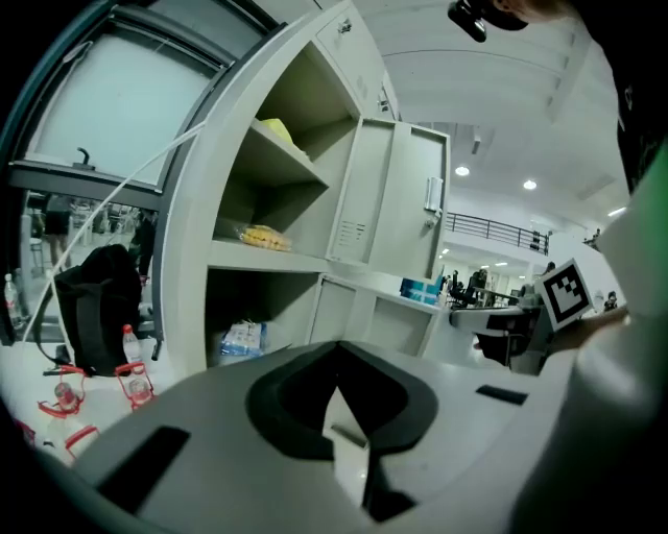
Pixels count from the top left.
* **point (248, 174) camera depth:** 41.0 centimetres
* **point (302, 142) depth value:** 47.2 centimetres
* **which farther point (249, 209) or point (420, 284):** point (420, 284)
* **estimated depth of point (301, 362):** 7.5 centimetres
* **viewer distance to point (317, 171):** 34.6 centimetres
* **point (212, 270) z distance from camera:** 49.2 centimetres
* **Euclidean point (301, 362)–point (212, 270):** 59.8 centimetres
